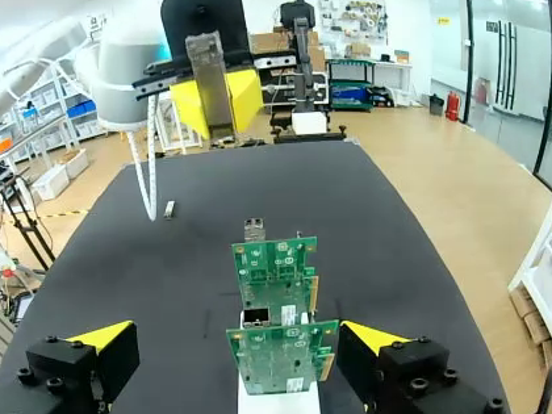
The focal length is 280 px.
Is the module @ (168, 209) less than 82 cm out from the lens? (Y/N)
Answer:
Y
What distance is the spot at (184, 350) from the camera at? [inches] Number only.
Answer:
10.9
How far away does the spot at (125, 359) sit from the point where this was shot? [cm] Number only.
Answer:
8.0
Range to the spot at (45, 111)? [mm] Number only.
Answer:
3542
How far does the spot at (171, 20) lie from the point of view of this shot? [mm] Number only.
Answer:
176
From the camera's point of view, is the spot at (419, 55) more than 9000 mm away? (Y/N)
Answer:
N
